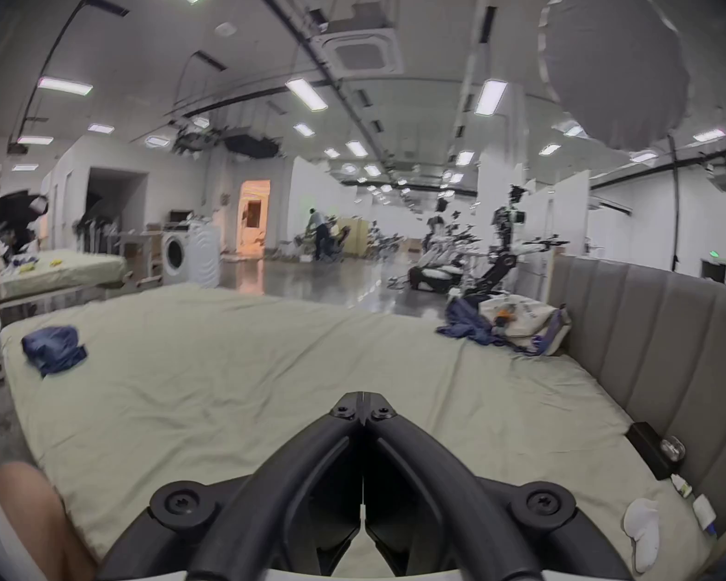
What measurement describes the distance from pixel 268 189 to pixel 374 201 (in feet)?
10.71

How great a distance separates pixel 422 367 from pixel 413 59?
258.80 inches

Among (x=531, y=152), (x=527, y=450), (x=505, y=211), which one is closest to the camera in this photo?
(x=527, y=450)

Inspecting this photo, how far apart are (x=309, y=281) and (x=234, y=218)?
4446mm

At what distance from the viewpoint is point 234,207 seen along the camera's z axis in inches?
281.76

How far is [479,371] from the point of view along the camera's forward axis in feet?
2.12

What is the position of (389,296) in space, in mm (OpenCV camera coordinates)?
(392, 88, 3826)

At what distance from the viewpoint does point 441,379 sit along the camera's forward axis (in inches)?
23.79

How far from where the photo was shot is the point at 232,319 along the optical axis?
880 mm

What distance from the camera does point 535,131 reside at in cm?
534.2

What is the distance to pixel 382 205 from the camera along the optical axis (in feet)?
25.38

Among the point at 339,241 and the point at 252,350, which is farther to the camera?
the point at 339,241

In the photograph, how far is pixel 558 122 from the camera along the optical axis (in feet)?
15.77

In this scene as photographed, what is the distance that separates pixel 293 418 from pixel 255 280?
4.23 metres

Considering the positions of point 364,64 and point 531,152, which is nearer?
point 364,64

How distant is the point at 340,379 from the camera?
0.58 meters

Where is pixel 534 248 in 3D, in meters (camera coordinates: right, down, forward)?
(1.651, -0.401, 2.160)

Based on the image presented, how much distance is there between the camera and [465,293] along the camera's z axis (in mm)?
2797

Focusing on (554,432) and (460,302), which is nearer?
(554,432)

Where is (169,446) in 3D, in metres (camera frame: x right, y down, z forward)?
(-0.300, 0.242, 0.286)

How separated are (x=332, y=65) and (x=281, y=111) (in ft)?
14.87

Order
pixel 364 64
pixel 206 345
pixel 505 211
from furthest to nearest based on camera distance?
1. pixel 364 64
2. pixel 505 211
3. pixel 206 345

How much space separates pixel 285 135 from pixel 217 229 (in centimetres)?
559.6
